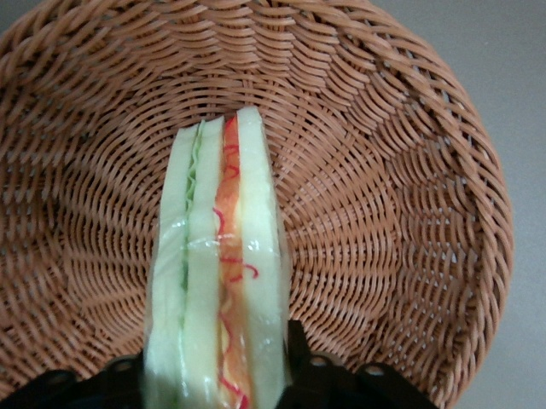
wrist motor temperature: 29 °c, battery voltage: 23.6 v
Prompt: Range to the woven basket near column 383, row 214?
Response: It's roughly 0.198 m from the lens.

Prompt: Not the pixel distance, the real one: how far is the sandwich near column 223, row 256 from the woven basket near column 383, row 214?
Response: Roughly 0.109 m.

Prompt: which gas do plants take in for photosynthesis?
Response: carbon dioxide

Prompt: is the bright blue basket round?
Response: the basket does look round, but it's brown rather than bright blue.

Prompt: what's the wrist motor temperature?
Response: the wrist motor is at 29 °c.

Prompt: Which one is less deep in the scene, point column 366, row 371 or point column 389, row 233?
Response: The nearer one is point column 366, row 371.

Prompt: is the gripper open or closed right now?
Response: it's partly open, with its black fingers on either side of a wrapped sandwich.

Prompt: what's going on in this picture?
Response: a black gripper has a plastic-wrapped sandwich between its fingers over a brown woven basket on a grey surface.

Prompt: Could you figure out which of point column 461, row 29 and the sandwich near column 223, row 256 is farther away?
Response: The more distant is point column 461, row 29.

